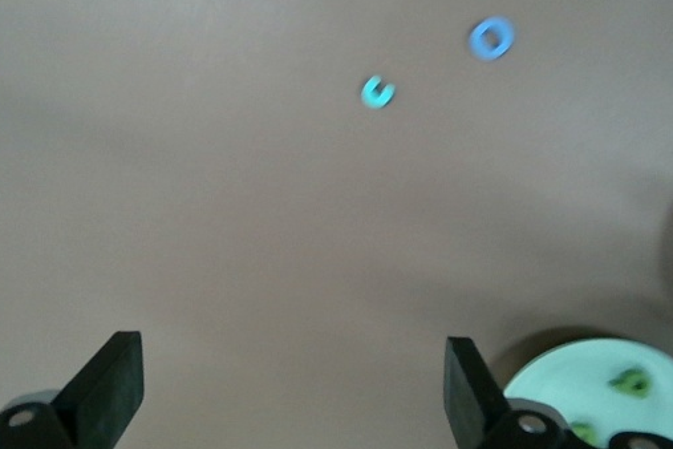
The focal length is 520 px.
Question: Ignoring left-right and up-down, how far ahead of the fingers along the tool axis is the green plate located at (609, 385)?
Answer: roughly 12.0 in

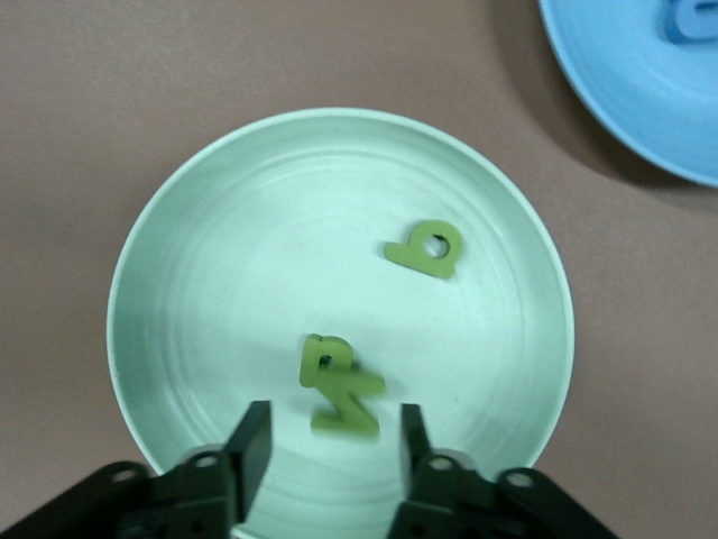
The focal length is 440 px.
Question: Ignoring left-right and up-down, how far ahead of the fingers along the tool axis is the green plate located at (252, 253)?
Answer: roughly 1.5 in

